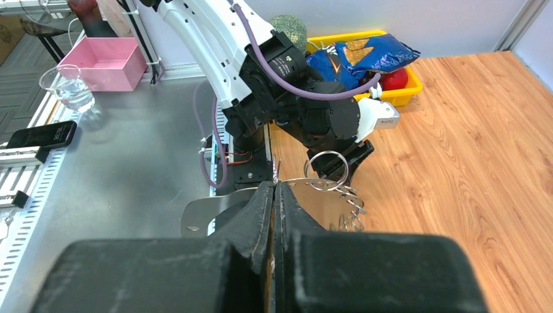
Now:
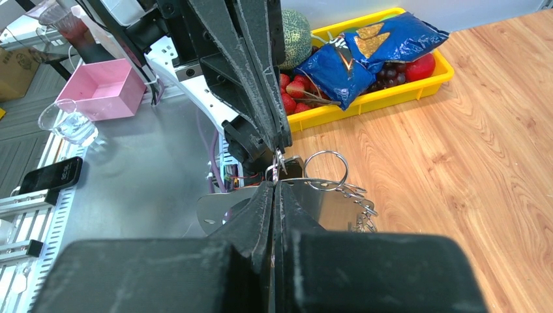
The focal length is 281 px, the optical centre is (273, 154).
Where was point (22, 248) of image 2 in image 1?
[7, 198]
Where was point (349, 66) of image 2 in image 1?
[337, 70]
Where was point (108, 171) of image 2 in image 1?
[102, 137]
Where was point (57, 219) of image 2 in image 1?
[44, 176]
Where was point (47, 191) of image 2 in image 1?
[38, 148]
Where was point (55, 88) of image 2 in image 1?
[34, 65]
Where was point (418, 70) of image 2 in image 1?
[394, 82]
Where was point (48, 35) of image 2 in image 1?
[49, 7]
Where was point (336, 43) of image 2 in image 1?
[328, 49]
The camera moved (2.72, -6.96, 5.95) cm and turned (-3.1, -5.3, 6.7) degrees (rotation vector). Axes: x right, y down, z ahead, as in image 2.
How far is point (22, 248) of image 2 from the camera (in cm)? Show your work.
Match in image 1: (7, 198)
Lens distortion: small
Without the rotation = (7, 198) rotated by (3.1, 5.3, -6.7) degrees = (60, 206)
Shift in y = 206 - 248 = -42 px
Pixels from centre = 206 - 154 = 52 px
Depth = (focal length * move down - pixels from centre * move ahead) / shift = (281 * (-6.96) - 52 * 5.95) / (-42) = (-1955.76 - 309.4) / (-42) = -2265.16 / (-42) = 53.9 cm
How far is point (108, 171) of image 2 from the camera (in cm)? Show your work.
Match in image 1: (102, 137)
Lens distortion: small
Without the rotation = (102, 137) rotated by (3.1, 5.3, -6.7) degrees = (134, 141)
Shift in y = 141 - 171 = -30 px
Pixels from centre = 141 - 154 = -13 px
Depth = (focal length * move down - pixels from centre * move ahead) / shift = (281 * (-6.96) - (-13) * 5.95) / (-30) = (-1955.76 - (-77.35)) / (-30) = -1878.41 / (-30) = 62.6 cm
